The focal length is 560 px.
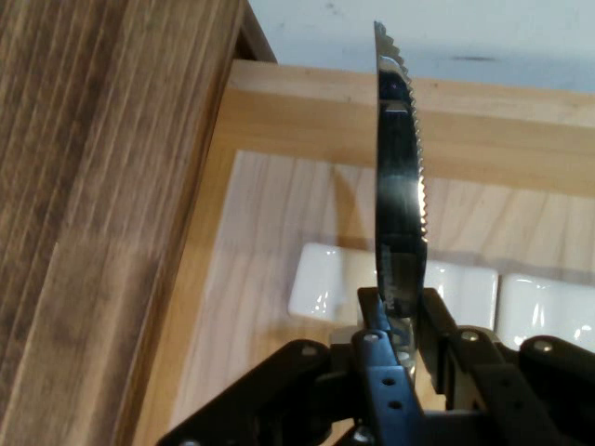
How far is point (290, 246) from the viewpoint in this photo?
33.2 cm

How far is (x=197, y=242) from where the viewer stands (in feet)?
1.13

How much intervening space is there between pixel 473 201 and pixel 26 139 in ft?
0.76

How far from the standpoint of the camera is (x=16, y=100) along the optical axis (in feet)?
0.86

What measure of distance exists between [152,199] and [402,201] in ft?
0.39

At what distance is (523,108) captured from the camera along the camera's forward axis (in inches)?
9.16

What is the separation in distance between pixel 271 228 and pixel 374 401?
23.4cm

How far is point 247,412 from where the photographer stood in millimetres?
110

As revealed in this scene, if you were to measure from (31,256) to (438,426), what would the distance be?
0.20m

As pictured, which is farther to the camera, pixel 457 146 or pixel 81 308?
pixel 457 146

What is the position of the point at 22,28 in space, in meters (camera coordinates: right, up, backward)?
(-0.133, 0.094, -0.274)

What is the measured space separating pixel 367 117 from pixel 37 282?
162mm

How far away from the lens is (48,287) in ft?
0.77

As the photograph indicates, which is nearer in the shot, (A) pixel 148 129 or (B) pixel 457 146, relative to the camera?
(A) pixel 148 129

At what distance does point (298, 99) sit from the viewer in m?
0.26

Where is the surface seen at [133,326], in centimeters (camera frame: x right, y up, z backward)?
(-6.4, -4.1, -22.2)

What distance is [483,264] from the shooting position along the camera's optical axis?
30.6 centimetres

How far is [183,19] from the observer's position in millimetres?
255

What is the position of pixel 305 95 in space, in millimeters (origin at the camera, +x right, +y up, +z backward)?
(3, 58, -256)

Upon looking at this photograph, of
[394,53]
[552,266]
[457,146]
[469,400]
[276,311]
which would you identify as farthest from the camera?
[276,311]

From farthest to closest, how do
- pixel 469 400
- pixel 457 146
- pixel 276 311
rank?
pixel 276 311
pixel 457 146
pixel 469 400

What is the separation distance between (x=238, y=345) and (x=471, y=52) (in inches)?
9.27

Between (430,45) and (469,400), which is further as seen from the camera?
(430,45)
